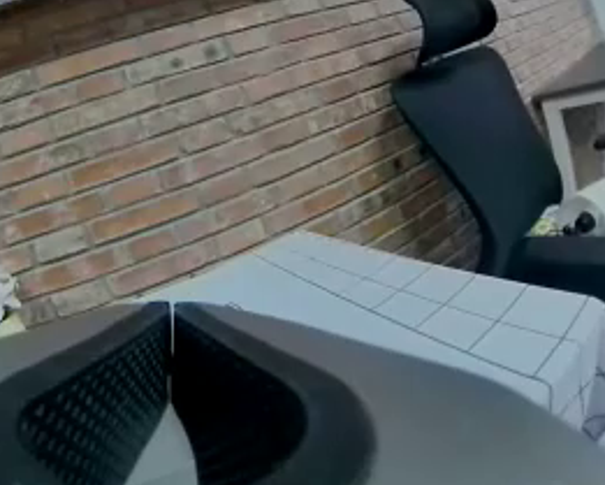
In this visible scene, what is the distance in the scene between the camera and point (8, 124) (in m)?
0.50

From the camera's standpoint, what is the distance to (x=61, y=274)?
2.009ft

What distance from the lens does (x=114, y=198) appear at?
639mm

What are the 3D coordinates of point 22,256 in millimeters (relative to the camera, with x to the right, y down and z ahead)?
(-544, 63, 566)

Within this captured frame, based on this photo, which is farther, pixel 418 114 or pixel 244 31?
pixel 418 114

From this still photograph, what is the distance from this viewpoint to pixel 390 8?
922 millimetres

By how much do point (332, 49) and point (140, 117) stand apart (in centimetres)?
52.5

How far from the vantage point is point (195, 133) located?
0.70 metres

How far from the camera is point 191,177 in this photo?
2.330ft

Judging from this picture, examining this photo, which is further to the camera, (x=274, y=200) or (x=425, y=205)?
(x=425, y=205)

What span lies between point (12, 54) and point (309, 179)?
73.7cm

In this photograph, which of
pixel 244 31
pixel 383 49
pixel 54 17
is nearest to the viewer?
pixel 54 17

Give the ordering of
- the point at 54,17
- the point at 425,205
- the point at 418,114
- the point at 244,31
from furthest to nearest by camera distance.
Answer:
the point at 425,205, the point at 418,114, the point at 244,31, the point at 54,17

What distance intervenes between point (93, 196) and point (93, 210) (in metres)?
0.03

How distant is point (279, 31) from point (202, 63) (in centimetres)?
22.1

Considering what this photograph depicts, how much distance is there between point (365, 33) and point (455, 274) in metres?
0.71

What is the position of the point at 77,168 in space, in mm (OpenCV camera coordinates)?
(-440, -131, 591)

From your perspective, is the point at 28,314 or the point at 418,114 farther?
the point at 418,114

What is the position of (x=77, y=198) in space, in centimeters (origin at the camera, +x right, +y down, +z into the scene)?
(-44.0, -6.9, 60.2)

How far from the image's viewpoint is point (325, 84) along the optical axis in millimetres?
839

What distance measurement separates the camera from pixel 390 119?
95.0 centimetres

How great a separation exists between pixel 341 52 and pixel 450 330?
0.73 meters

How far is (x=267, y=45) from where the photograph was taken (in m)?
0.75
